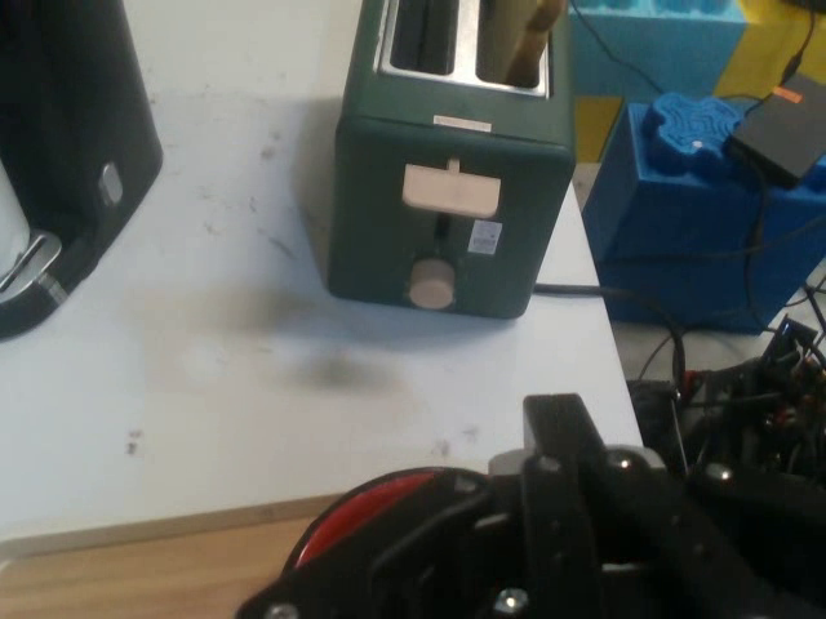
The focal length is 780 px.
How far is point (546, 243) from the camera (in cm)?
45.6
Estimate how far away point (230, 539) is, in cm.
40.6
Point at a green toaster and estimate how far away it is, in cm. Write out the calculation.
Position in the image: (454, 160)
Opposite edges: (336, 147), (573, 163)
Size in pixels = √((573 − 336)² + (163 − 147)²) = 238 px
Physical size ≈ 12.3 cm
Depth = focal length × physical size ÷ size in pixels = 780 × 12.3 ÷ 238 = 40.3 cm
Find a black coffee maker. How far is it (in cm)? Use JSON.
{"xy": [81, 155], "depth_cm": 46.7}
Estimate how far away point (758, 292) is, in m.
1.133
